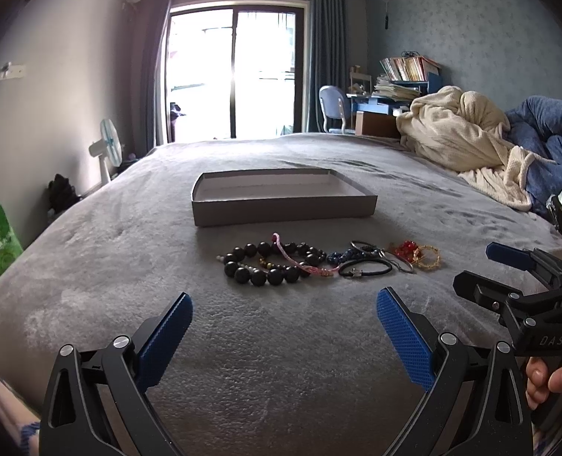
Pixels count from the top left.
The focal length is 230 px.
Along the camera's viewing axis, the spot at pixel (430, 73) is 1208 mm out.
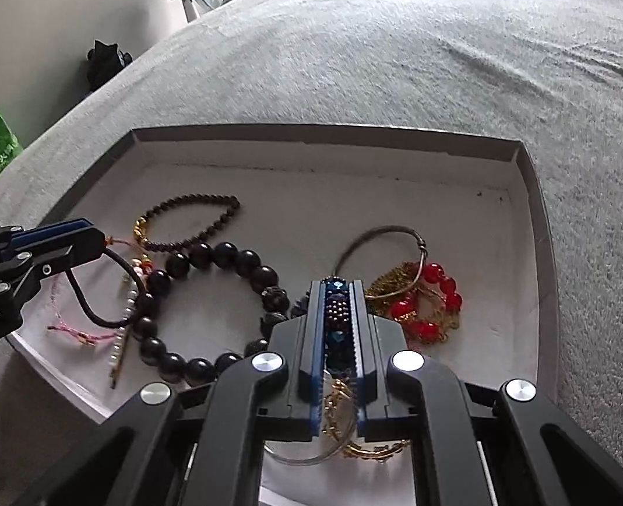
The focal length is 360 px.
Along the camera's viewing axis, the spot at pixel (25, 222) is 280 mm out.
